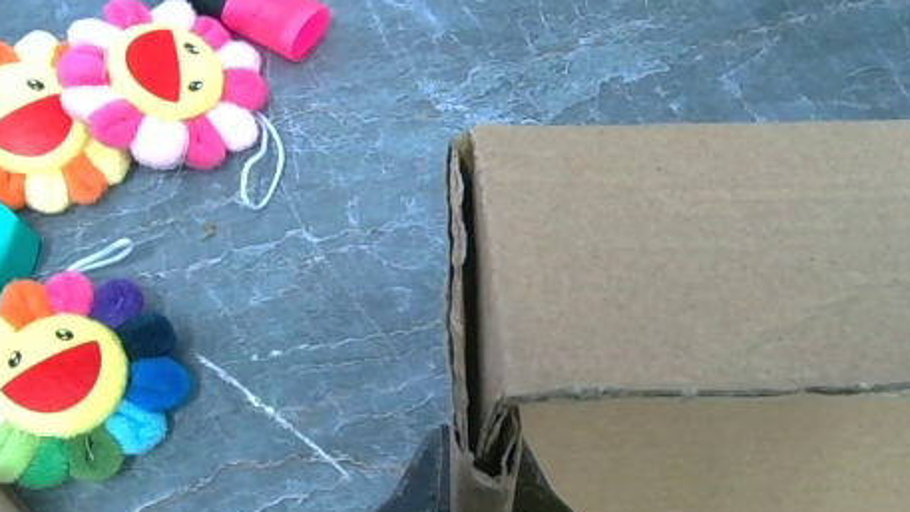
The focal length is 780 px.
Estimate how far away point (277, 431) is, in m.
0.258
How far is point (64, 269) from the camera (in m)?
0.268
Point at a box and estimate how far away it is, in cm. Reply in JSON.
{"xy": [801, 357], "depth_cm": 8.9}
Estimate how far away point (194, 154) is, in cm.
27.9
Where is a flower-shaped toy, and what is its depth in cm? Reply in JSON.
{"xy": [66, 377], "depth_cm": 24.2}
